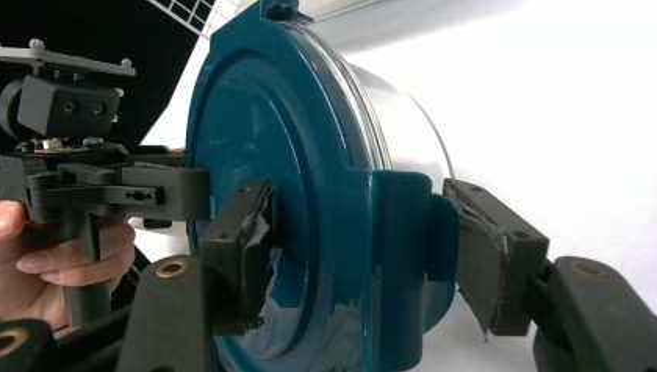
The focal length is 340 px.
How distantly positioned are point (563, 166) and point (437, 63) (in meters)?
0.101

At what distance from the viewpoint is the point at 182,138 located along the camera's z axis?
48.2cm

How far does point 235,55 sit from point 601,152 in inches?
5.95

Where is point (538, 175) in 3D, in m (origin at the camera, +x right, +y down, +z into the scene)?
(0.093, -0.004, 0.149)

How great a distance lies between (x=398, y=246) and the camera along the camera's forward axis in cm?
7.3

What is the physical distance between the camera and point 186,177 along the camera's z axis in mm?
153

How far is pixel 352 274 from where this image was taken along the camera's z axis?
7.5 centimetres

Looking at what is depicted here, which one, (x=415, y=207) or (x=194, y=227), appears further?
(x=194, y=227)

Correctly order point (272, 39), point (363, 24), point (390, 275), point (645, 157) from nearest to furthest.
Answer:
point (390, 275)
point (272, 39)
point (645, 157)
point (363, 24)

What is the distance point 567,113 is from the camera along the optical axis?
0.493 feet

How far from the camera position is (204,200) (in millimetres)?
162

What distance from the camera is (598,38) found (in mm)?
152

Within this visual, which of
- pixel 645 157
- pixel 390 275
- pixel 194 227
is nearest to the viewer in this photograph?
pixel 390 275

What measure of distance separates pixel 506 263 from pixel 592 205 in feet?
0.310

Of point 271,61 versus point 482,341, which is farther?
point 482,341

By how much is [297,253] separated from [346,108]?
40mm

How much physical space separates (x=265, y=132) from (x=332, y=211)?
3.9 centimetres

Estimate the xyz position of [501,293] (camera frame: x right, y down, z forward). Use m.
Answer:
(0.035, 0.022, 0.069)

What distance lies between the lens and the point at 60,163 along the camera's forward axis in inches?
6.91

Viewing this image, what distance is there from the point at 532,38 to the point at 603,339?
0.171 metres

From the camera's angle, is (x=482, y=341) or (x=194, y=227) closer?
(x=482, y=341)

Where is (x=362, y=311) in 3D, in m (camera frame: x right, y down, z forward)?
(0.007, 0.027, 0.074)

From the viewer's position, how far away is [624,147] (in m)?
0.132
